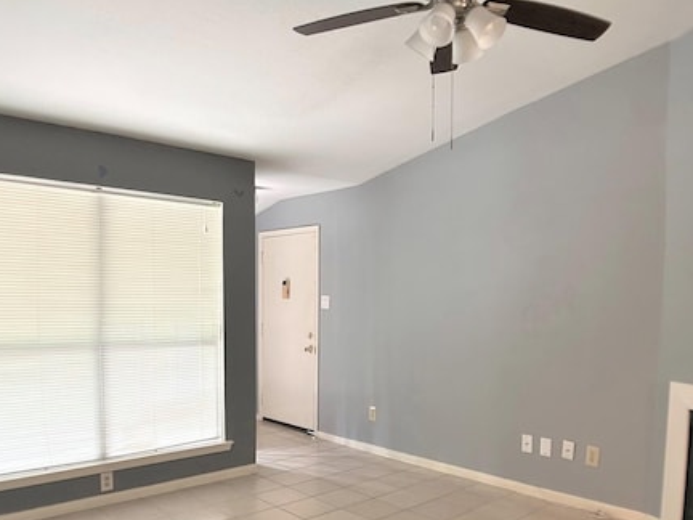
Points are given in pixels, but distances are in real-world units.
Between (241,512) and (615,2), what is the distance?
355cm

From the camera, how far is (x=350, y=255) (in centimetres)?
501

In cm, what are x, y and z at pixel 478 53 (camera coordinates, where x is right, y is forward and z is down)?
(50, 207, -77)

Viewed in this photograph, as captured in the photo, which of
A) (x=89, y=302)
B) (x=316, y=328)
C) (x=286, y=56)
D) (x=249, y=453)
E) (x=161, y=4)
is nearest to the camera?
(x=161, y=4)

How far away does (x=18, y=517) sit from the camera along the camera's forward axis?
3.05 m

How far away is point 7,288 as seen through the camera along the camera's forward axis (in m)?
3.09

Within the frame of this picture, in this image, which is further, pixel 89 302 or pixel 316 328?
pixel 316 328

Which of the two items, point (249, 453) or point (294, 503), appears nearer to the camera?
point (294, 503)

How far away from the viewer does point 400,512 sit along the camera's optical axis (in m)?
3.38

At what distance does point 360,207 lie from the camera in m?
4.97

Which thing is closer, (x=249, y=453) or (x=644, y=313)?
(x=644, y=313)

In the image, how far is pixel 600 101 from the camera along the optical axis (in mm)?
3527

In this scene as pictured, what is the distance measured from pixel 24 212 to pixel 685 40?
13.1 ft

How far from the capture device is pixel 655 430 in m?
3.24

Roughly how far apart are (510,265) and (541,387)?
863mm

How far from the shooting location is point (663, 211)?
3248mm

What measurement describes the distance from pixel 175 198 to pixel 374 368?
2.24 m

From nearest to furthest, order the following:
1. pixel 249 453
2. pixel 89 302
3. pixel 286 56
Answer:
1. pixel 286 56
2. pixel 89 302
3. pixel 249 453

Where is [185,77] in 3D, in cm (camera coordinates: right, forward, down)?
(-87, 288, -98)

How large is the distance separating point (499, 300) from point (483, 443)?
1.07 metres

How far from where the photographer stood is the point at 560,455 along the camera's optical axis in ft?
11.8

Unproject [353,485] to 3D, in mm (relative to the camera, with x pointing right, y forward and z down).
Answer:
(49, 3864, 1638)

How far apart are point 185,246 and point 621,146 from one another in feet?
9.77
